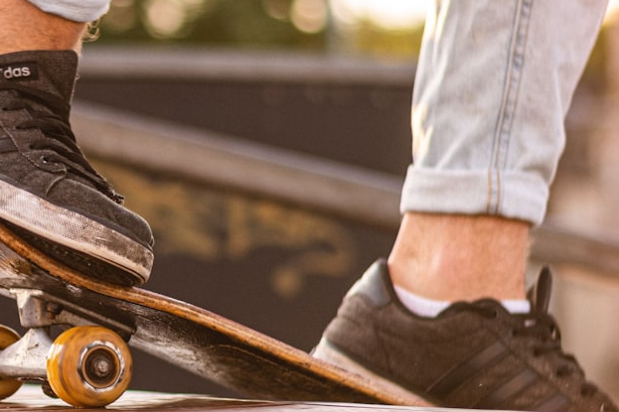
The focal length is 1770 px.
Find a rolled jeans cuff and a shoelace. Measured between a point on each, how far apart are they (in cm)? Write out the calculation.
Rolled jeans cuff: at (476, 194), depth ≈ 159.8 cm
Shoelace: at (48, 127), depth ≈ 153.7 cm
Difference in the image plane ≈ 38.6 cm
Depth difference = 159.8 - 153.7 = 6.1 cm
Distance = sqrt(difference in the image plane^2 + depth difference^2) = sqrt(38.6^2 + 6.1^2) = 39.1 cm
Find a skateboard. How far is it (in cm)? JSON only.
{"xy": [80, 314], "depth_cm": 153.5}
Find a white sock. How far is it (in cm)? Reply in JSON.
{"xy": [442, 305], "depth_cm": 162.5}
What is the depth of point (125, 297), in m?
1.49
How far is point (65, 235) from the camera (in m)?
1.45
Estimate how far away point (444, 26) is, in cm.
166.1
